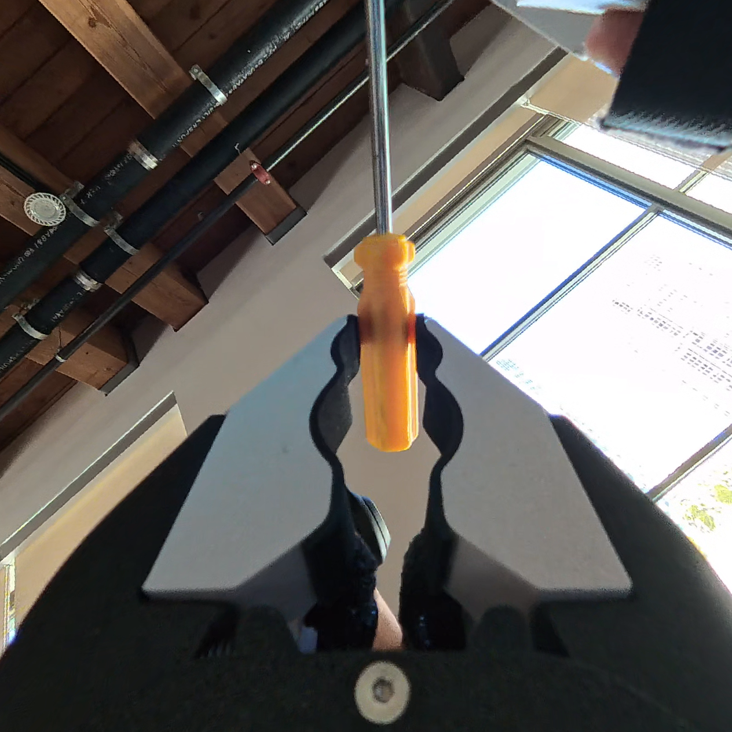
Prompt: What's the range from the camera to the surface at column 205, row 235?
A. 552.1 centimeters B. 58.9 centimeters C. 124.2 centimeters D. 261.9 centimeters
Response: D

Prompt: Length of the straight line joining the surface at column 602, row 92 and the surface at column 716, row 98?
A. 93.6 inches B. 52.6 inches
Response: A

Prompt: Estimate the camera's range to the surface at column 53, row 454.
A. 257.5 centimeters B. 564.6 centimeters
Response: A

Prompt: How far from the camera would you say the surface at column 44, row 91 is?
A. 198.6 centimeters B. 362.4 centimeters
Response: A

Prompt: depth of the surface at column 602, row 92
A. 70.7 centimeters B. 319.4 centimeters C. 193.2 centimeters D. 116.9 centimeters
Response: C

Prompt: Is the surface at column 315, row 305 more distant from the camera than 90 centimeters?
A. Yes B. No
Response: A

